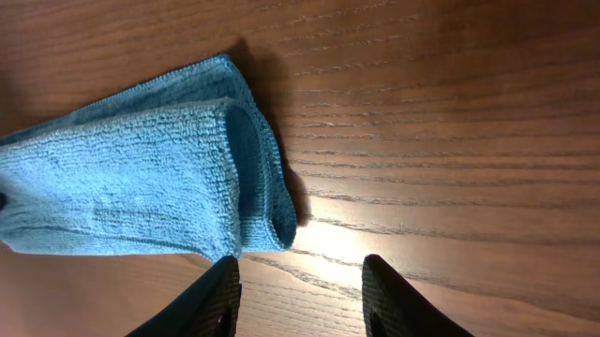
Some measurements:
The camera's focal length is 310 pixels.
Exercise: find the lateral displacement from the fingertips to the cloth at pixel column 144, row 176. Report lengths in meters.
left by 0.086 m
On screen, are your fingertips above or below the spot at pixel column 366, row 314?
above
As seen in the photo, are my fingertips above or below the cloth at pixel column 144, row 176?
below
